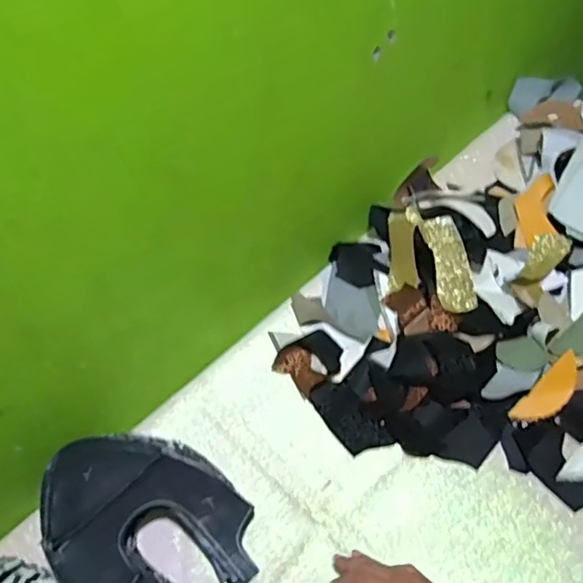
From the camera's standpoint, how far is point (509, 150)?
943 millimetres

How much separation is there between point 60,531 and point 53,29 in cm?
47.0

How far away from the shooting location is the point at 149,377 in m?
0.751

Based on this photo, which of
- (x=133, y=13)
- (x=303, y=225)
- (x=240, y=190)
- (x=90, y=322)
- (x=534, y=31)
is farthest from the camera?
(x=534, y=31)

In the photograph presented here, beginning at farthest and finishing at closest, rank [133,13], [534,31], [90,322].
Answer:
1. [534,31]
2. [90,322]
3. [133,13]

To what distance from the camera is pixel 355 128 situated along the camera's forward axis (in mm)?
751

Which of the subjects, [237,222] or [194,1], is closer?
[194,1]

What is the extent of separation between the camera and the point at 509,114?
984 mm

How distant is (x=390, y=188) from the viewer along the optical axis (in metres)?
0.874

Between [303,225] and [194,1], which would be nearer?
[194,1]

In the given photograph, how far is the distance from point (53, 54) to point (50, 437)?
39.4cm

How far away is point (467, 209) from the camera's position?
81.8cm

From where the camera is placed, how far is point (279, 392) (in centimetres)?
77.9

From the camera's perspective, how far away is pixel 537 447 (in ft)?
2.177

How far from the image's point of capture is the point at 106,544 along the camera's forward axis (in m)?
0.642

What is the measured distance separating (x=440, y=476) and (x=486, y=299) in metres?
0.249

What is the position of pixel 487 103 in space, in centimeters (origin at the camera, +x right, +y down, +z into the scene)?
(31.3, -28.8, 94.0)

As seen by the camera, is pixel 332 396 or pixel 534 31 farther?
pixel 534 31

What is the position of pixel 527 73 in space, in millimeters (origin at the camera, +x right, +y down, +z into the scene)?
(383, -342, 956)

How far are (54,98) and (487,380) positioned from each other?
0.526 meters

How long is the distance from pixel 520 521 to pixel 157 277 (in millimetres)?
499

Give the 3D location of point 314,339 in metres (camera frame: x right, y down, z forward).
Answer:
(0.036, 0.069, 0.808)

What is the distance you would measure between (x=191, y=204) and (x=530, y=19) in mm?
571
